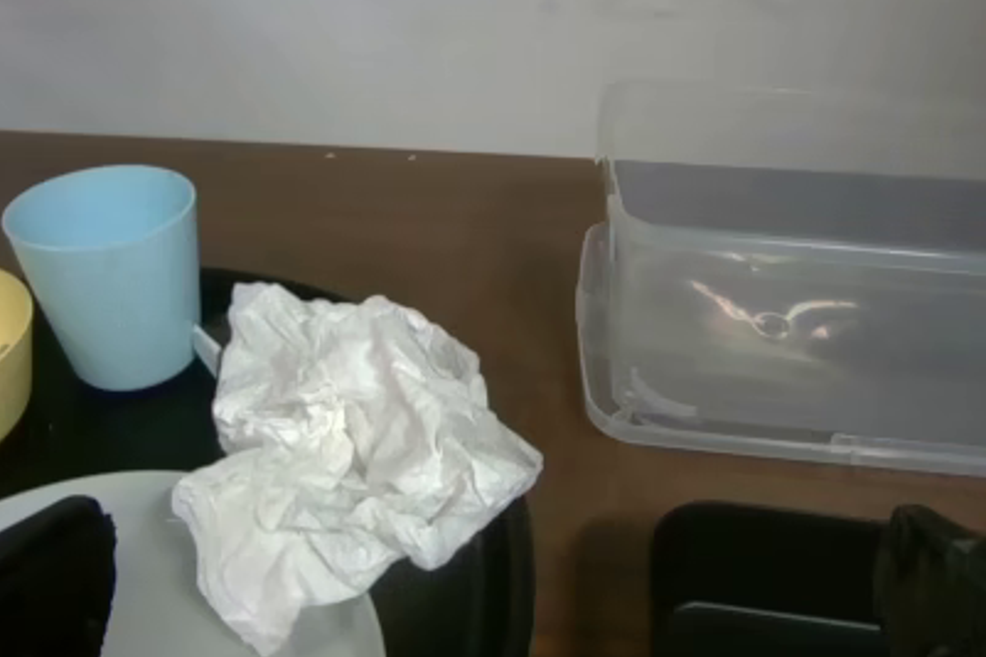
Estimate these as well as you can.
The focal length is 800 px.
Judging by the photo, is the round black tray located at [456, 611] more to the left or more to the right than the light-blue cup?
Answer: right
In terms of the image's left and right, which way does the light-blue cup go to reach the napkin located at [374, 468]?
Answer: right
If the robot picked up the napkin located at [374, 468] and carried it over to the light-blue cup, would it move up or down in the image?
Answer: up
